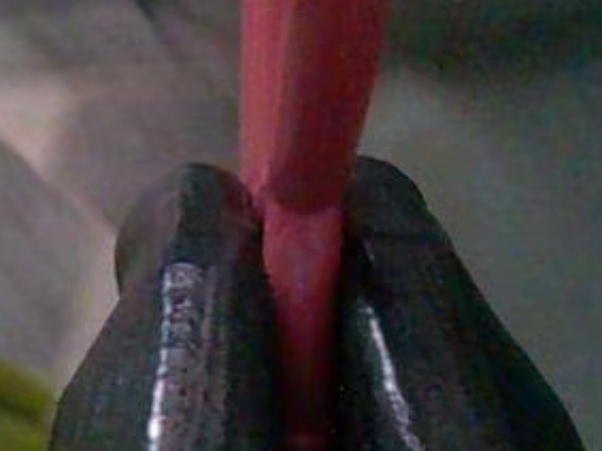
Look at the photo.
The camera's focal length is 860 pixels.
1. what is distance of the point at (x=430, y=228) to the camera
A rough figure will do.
8 cm
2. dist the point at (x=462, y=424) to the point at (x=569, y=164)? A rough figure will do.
35 cm
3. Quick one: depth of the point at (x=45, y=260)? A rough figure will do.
78 cm
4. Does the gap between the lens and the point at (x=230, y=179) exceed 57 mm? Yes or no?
yes
